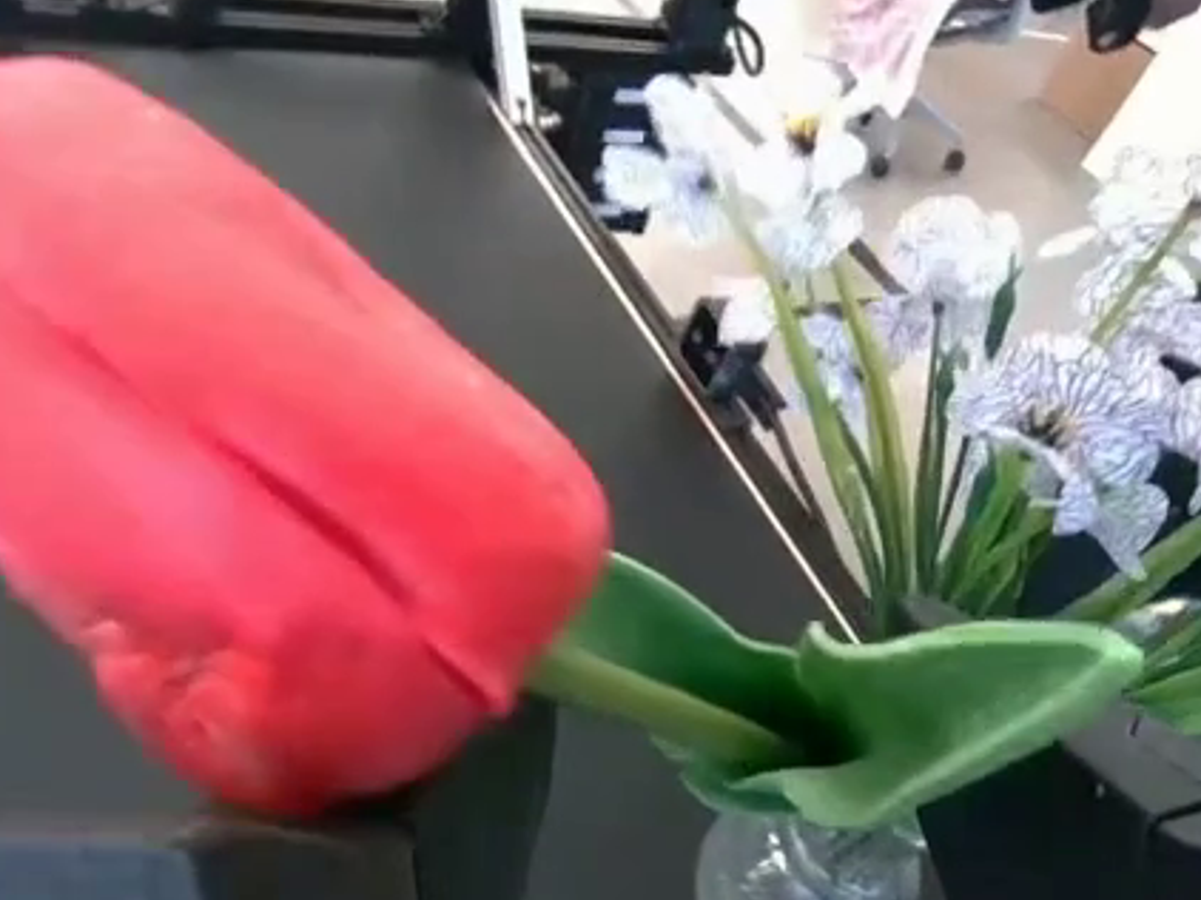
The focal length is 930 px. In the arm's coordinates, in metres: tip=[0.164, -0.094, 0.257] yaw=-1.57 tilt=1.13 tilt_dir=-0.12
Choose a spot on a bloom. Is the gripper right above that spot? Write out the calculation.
Bloom: at (303, 474)
Spot straight below the gripper: below the image
Gap right in the image ≈ -0.043 m
Gap up in the image ≈ -0.022 m (measured parallel to the ground, though from here the point appears above the landing spot)
Image right, in the arm's axes = (cos(yaw), sin(yaw)) = (cos(-1.57), sin(-1.57)) = (0.001, -1.000)
Image up, in the arm's axes = (-sin(yaw), cos(yaw)) = (1.000, 0.001)
Move = gap right × image right + gap up × image up = -0.043 × (0.001, -1.000) + (-0.022) × (1.000, 0.001) = (-0.022, 0.043) m
Goal = tip + move = (0.164, -0.094) + (-0.022, 0.043) = (0.142, -0.051) m
Distance to move = √((-0.022)² + 0.043²) = 0.048 m
Lined up (within 0.02 m)? 0.048 ≥ 0.02, so no
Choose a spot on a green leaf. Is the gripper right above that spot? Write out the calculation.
Green leaf: at (957, 707)
Spot straight below the gripper: below the image
Gap right in the image ≈ 0.010 m
Gap up in the image ≈ -0.022 m (measured parallel to the ground, though from here the point appears above the landing spot)
Image right, in the arm's axes = (cos(yaw), sin(yaw)) = (cos(-1.57), sin(-1.57)) = (0.001, -1.000)
Image up, in the arm's axes = (-sin(yaw), cos(yaw)) = (1.000, 0.001)
Move = gap right × image right + gap up × image up = 0.010 × (0.001, -1.000) + (-0.022) × (1.000, 0.001) = (-0.022, -0.010) m
Goal = tip + move = (0.164, -0.094) + (-0.022, -0.010) = (0.142, -0.104) m
Distance to move = √((-0.022)² + (-0.010)²) = 0.024 m
Lined up (within 0.02 m)? 0.024 ≥ 0.02, so no
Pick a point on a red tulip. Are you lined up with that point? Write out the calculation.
Red tulip: at (220, 448)
Spot straight below the gripper: below the image
Gap right in the image ≈ -0.048 m
Gap up in the image ≈ -0.020 m (measured parallel to the ground, though from here the point appears above the landing spot)
Image right, in the arm's axes = (cos(yaw), sin(yaw)) = (cos(-1.57), sin(-1.57)) = (0.001, -1.000)
Image up, in the arm's axes = (-sin(yaw), cos(yaw)) = (1.000, 0.001)
Move = gap right × image right + gap up × image up = -0.048 × (0.001, -1.000) + (-0.020) × (1.000, 0.001) = (-0.020, 0.048) m
Goal = tip + move = (0.164, -0.094) + (-0.020, 0.048) = (0.144, -0.046) m
Distance to move = √((-0.020)² + 0.048²) = 0.052 m
Lined up (within 0.02 m)? 0.052 ≥ 0.02, so no
